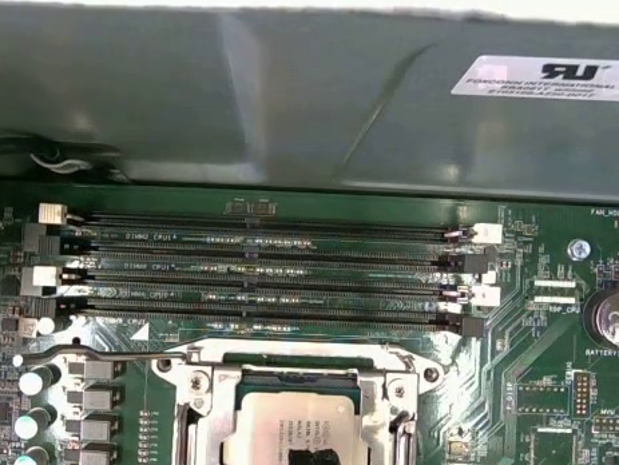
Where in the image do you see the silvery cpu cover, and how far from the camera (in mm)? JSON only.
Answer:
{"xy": [400, 442], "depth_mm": 180}

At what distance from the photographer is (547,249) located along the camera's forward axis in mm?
195

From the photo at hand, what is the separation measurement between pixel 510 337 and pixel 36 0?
0.610 ft

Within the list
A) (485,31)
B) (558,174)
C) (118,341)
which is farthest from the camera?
(118,341)

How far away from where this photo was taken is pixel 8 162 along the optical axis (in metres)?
0.169

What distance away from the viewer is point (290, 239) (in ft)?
0.614

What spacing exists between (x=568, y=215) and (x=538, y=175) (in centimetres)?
4.5

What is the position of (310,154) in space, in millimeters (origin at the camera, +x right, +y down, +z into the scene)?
(0, -21, 144)

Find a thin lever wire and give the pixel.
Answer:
[123,357]

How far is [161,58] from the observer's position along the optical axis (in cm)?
9.0

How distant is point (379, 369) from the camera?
0.183 m

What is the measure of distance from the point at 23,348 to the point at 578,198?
0.669 ft

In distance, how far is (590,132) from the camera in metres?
0.115

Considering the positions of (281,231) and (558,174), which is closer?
(558,174)

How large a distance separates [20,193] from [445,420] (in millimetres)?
172

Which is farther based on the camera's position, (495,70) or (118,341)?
(118,341)

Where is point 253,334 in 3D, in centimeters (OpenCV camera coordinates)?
(-2.0, 3.6, 18.4)

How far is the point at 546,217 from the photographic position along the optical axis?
0.196 meters

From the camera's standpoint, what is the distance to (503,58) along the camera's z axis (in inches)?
3.15
